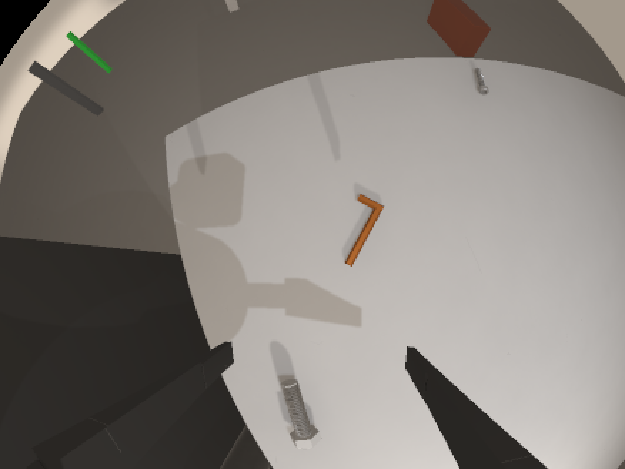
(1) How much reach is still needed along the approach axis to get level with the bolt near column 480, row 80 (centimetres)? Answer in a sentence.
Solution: I'd say 8.1 centimetres.
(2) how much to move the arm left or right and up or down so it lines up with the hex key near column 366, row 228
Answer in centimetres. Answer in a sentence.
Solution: Correction is 3.4 centimetres right and 8.2 centimetres up.
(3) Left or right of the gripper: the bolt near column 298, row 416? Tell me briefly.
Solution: Looks like left.
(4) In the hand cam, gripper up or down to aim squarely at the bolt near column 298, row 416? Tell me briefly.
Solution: Should be down.
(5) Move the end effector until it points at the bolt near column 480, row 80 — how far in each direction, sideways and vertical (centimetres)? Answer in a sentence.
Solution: Shift 18.2 centimetres right and 27.7 centimetres up.
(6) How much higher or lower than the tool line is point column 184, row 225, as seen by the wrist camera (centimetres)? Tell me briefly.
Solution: 9.1 centimetres up.
